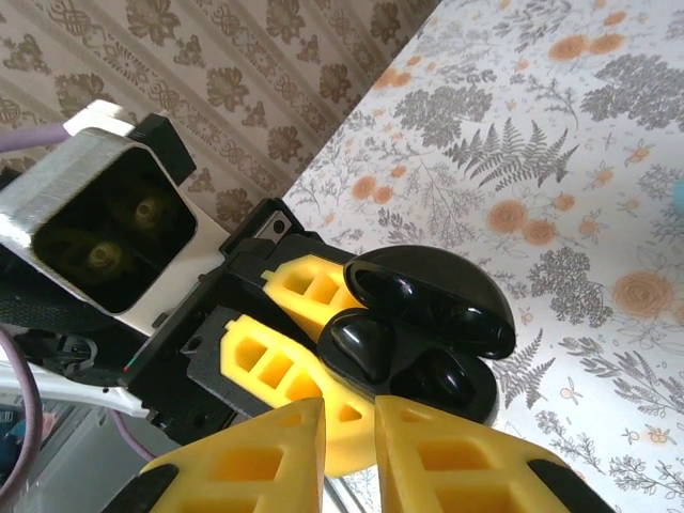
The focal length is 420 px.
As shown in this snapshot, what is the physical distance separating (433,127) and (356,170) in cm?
12.6

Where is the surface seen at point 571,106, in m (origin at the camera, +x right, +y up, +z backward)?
(0.255, 0.169, -0.466)

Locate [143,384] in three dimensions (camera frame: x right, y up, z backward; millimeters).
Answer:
(-68, -43, -140)

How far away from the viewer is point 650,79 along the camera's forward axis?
42.8cm

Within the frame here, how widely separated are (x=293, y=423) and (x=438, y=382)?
0.040 m

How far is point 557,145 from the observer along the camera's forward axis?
0.454 metres

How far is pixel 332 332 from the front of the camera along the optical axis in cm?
11.5

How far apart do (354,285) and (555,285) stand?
334mm

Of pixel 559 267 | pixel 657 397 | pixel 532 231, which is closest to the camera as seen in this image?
pixel 657 397

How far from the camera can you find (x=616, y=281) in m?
0.362

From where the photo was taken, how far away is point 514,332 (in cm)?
9.3

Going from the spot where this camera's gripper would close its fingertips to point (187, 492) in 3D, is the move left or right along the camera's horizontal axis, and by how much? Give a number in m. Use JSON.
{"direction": "left", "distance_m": 0.023}

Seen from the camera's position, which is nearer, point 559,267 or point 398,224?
point 559,267

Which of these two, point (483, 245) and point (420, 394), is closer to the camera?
point (420, 394)

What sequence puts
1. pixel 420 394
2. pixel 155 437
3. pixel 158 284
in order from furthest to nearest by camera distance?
1. pixel 155 437
2. pixel 158 284
3. pixel 420 394

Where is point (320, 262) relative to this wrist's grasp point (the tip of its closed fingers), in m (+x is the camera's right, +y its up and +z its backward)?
(-0.010, 0.033, -0.052)

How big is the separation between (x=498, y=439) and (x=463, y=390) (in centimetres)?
3.0

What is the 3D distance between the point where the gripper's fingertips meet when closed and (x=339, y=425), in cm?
2.0

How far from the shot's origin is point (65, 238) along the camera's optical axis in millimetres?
105

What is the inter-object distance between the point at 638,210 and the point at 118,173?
424 millimetres

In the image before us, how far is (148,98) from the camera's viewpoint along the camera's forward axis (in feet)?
1.946

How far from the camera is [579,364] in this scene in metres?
0.349

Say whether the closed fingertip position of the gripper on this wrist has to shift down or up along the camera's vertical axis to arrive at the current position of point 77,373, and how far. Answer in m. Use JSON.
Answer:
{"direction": "down", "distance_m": 0.036}

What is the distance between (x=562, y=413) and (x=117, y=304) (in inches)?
13.71

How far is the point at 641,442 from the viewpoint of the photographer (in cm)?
30.5

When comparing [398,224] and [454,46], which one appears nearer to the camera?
[398,224]

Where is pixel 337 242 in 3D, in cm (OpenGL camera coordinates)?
(-1.1, 2.0, -58.1)
